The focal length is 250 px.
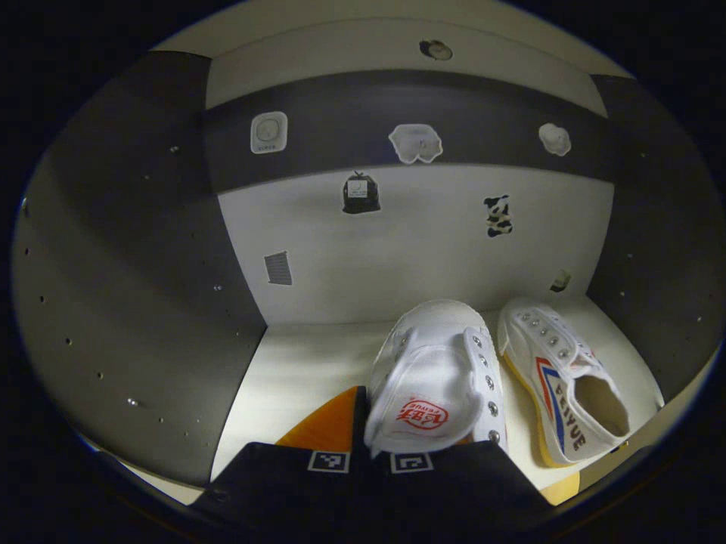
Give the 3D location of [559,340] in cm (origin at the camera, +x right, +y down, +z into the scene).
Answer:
(16.3, 6.5, 14.4)

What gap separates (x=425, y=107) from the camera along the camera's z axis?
149 millimetres

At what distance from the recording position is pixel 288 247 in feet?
0.731

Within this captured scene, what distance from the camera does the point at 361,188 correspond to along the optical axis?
7.56 inches

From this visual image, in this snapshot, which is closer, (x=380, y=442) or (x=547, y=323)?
(x=380, y=442)

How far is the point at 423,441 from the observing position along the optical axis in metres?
0.072

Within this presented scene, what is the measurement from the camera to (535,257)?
224 millimetres

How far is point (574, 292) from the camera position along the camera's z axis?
0.253 m

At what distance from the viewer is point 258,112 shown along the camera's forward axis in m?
0.149

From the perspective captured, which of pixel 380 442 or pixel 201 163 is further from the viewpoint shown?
pixel 201 163

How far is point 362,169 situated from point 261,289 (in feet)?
0.582

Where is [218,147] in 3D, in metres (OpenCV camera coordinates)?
(-0.134, -0.129, 0.164)

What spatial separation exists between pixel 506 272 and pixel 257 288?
28.0cm

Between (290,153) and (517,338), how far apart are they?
281 millimetres

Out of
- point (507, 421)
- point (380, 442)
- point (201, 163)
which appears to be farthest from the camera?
point (201, 163)

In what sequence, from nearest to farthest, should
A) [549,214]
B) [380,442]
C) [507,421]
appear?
1. [380,442]
2. [507,421]
3. [549,214]

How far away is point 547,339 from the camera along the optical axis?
15.4 centimetres

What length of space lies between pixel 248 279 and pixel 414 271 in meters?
0.179

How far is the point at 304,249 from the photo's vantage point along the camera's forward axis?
22.4 cm

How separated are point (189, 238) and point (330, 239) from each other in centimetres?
13.1

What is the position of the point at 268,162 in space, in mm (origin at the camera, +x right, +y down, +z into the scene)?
(-81, -107, 176)

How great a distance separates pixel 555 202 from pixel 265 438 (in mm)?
389

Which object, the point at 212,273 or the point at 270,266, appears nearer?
the point at 212,273
